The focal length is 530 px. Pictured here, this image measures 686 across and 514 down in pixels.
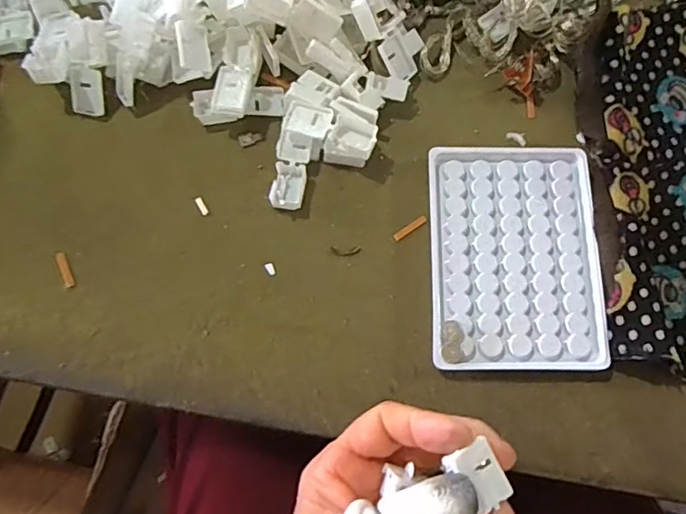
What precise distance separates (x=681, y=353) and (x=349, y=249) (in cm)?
19.4

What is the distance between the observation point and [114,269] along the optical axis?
0.320 meters

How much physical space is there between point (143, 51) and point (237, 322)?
0.171 meters

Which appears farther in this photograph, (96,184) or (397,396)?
(96,184)

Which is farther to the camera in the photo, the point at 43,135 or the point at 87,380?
the point at 43,135

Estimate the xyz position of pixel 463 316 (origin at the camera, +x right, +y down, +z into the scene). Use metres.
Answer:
(0.067, 0.033, 0.288)

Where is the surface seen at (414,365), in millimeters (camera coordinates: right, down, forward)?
(40, 60, 291)

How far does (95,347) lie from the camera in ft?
1.004

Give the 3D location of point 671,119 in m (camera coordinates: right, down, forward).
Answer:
(0.205, -0.086, 0.317)

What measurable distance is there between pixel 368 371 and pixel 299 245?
0.084 metres

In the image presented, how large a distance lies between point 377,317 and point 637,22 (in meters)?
0.259

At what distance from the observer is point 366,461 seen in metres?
0.241

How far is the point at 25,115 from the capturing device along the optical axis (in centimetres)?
34.7

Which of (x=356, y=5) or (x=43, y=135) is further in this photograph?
(x=43, y=135)

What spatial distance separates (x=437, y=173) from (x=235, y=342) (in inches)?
5.97

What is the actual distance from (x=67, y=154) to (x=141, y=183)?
5.0 cm

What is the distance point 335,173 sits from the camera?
1.069 feet

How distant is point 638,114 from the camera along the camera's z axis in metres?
0.317

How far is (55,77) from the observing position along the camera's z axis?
333 millimetres

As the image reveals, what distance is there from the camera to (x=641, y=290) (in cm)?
27.4

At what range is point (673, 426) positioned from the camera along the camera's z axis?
0.276 metres
